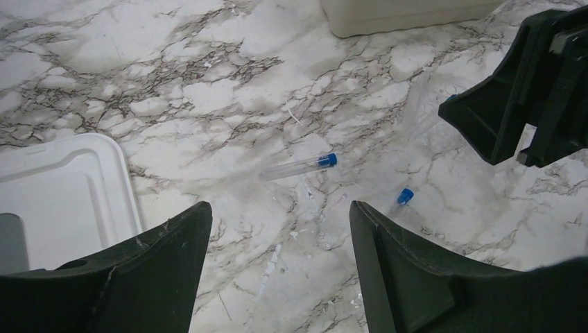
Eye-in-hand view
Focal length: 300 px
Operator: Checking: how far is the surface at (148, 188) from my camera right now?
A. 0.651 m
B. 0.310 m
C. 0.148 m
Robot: B.
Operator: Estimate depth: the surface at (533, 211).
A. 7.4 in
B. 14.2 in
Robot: B.
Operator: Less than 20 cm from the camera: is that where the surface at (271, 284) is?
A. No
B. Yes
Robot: A.
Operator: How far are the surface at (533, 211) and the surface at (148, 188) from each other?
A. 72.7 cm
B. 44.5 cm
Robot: B.
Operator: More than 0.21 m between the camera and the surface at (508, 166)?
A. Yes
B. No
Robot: A.
